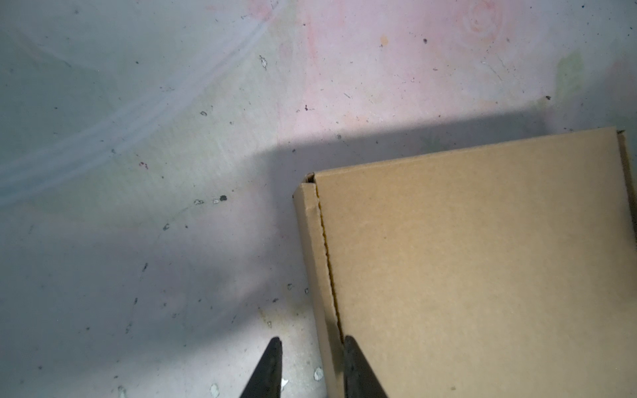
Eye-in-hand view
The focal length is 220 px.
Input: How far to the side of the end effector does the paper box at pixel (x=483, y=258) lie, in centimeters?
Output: 9.1 to the right
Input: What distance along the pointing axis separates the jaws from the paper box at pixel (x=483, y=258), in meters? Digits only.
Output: 0.032
